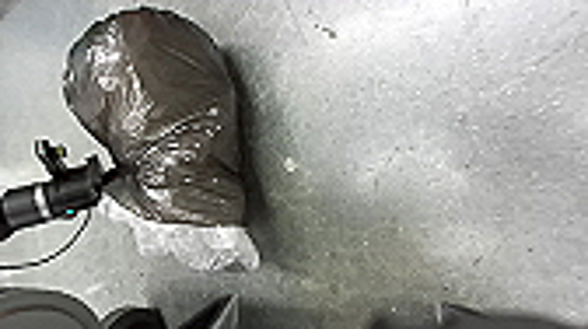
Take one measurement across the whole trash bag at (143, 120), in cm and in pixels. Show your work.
Actual size ~ 20.3 cm
Opposite edges: (81, 125), (235, 113)
Size in the image = sqrt((235 - 81)**2 + (125 - 113)**2) = 154 px
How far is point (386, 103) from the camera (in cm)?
35.3
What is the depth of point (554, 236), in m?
0.279
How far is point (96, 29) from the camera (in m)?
0.378
